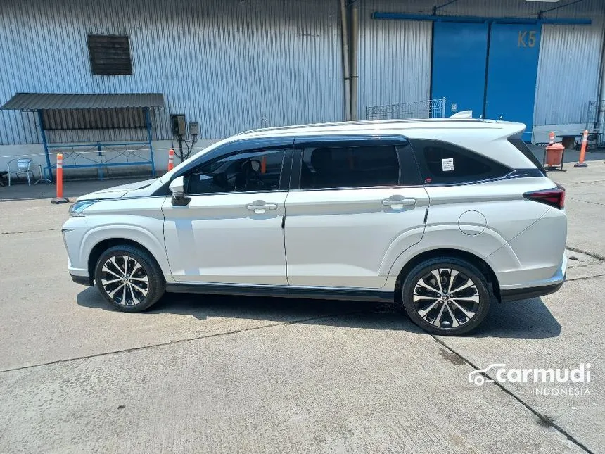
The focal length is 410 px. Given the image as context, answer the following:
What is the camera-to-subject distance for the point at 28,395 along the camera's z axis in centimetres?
298

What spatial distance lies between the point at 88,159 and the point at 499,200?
49.3ft

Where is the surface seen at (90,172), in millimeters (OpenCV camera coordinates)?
(-7777, -2012, 15047)

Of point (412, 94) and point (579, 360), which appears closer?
point (579, 360)

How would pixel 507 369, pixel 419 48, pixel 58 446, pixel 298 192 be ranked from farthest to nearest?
pixel 419 48
pixel 298 192
pixel 507 369
pixel 58 446

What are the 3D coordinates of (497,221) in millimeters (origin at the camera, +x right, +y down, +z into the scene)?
(1610, -47, 3396)

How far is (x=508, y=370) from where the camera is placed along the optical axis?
3.12 meters

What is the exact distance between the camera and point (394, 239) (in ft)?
11.7

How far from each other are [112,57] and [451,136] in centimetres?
1451

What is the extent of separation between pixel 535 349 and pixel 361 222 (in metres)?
1.77

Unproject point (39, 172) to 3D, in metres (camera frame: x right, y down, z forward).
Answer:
(-9.45, -1.95, 14.76)

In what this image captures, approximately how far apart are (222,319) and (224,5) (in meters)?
14.5

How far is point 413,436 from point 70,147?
15681 mm

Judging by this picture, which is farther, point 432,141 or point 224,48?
point 224,48

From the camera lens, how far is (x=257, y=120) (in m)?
16.3

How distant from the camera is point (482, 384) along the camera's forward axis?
297 cm

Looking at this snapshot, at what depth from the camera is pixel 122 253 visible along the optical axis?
417 cm

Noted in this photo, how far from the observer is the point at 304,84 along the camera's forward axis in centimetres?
1644

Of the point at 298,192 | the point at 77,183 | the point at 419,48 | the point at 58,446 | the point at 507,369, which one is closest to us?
the point at 58,446

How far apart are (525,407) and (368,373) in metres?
1.06

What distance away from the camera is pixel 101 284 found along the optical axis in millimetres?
4273

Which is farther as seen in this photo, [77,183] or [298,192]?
[77,183]

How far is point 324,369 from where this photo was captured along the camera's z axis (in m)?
3.20
